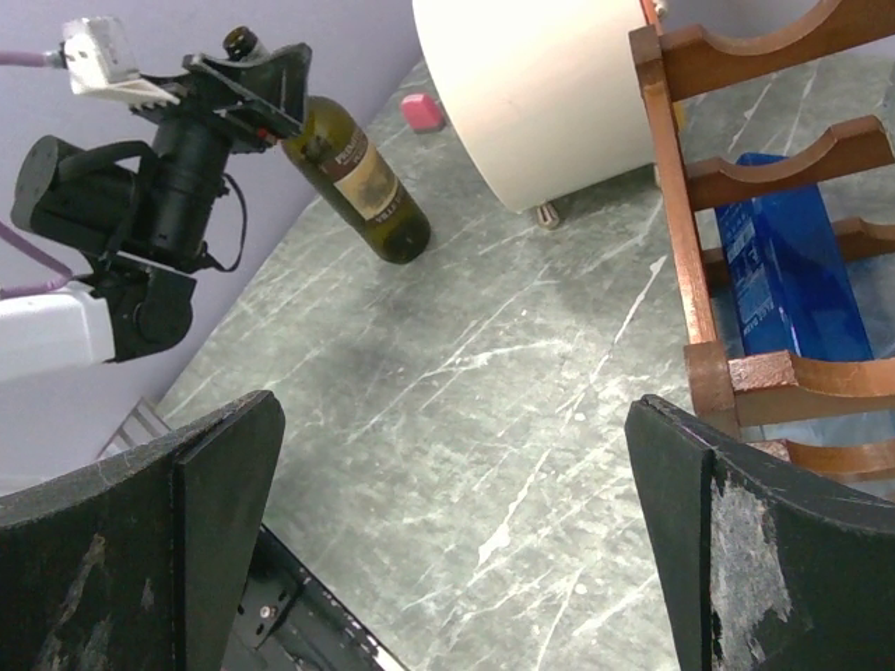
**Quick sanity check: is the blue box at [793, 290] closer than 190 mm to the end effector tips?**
No

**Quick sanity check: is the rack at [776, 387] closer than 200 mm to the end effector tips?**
Yes

